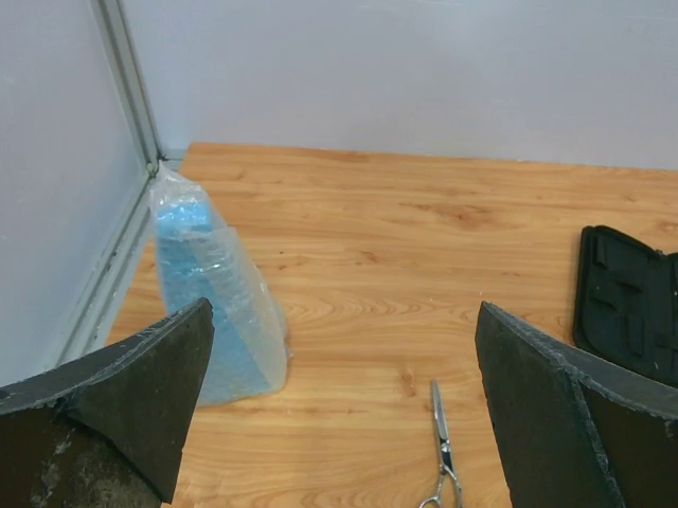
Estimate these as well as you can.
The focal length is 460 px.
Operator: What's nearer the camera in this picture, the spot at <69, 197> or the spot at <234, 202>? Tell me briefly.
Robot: the spot at <69, 197>
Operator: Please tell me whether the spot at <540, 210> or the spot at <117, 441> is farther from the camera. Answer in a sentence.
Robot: The spot at <540, 210> lies farther out.
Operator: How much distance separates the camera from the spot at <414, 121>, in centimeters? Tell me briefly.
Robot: Depth: 72.1 centimeters.
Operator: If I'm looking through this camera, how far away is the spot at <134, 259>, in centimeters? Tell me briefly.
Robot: Close to 60.9 centimeters.
